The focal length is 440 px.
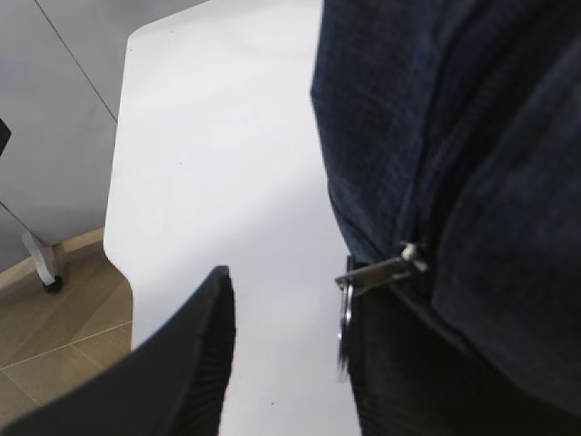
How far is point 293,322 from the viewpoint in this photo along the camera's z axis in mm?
227

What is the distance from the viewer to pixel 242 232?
284 mm

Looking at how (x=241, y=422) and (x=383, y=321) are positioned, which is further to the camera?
(x=241, y=422)

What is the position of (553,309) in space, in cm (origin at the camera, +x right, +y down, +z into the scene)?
(3.5, 1.5, 6.1)

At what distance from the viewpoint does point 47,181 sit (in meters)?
1.276

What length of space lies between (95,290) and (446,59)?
1.421 m

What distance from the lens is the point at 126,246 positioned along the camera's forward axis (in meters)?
0.310

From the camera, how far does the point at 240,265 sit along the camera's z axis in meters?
0.265

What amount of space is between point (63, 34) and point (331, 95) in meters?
1.136

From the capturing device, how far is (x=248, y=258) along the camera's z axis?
267mm

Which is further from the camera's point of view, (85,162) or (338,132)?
(85,162)

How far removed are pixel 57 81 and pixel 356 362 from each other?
1196 millimetres

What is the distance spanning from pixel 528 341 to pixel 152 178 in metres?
0.328

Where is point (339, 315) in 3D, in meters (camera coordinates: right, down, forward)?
(0.023, 0.057, 0.221)

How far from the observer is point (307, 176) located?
303 mm

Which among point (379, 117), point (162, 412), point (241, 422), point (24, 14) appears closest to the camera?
point (162, 412)

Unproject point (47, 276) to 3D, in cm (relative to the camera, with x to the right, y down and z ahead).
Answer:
(-74.1, 22.8, 135.9)

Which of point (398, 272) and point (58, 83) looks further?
point (58, 83)

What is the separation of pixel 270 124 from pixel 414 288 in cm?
27.9

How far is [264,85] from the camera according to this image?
0.408 m

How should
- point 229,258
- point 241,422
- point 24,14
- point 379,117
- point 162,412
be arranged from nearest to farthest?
point 162,412 → point 379,117 → point 241,422 → point 229,258 → point 24,14

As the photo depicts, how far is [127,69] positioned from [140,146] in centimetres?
17.0

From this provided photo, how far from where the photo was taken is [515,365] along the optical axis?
82mm
